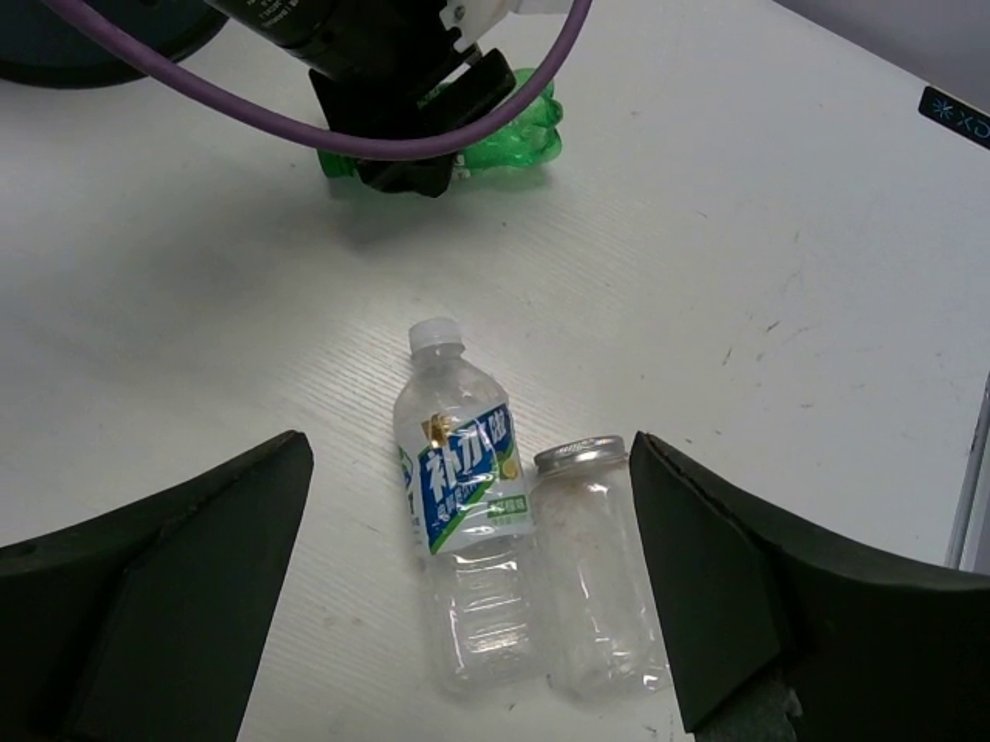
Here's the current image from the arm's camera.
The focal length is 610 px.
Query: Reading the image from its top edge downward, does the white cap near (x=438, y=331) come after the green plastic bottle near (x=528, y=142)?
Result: Yes
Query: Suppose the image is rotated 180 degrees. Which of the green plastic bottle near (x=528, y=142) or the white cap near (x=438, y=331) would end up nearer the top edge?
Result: The white cap
